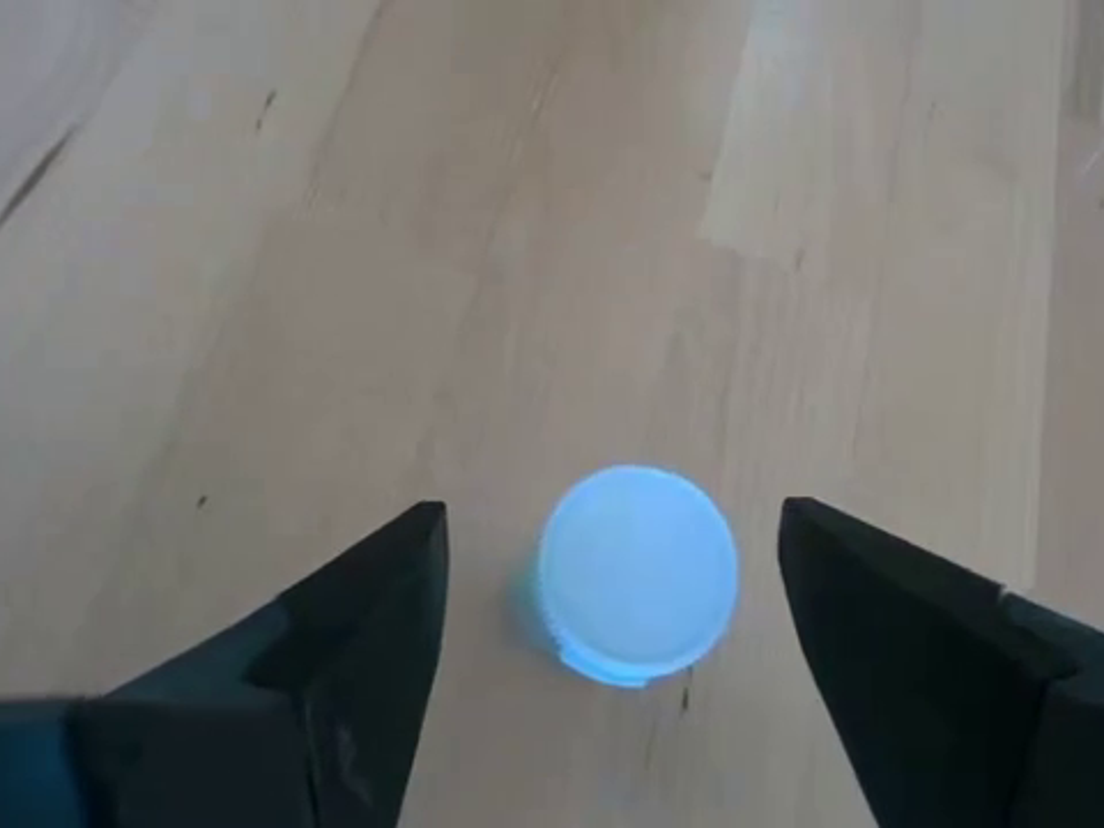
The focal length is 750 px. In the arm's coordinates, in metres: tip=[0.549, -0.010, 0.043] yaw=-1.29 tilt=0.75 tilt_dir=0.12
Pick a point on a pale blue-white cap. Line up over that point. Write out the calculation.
Pale blue-white cap: pixel (635, 585)
Where the gripper would land: (628, 533)
Gap right in the picture ≈ -0.003 m
Gap up in the picture ≈ -0.010 m
Picture right, in the arm's axes = (cos(yaw), sin(yaw)) = (cos(-1.29), sin(-1.29)) = (0.277, -0.961)
Picture up, in the arm's axes = (-sin(yaw), cos(yaw)) = (0.961, 0.277)
Move = gap right × picture right + gap up × picture up = -0.003 × (0.277, -0.961) + (-0.010) × (0.961, 0.277) = (-0.010, 0.000) m
New position = tip + move = (0.549, -0.010) + (-0.010, 0.000) = (0.539, -0.010) m
Length of the move = √((-0.010)² + 0.000²) = 0.010 m
Lined up to begin with (within 0.02 m)? 0.010 < 0.02, so yes
